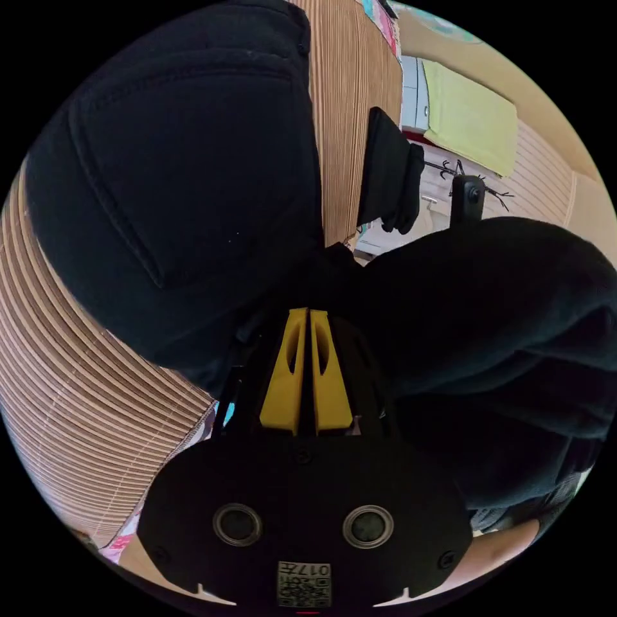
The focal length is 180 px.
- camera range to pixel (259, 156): 13 cm
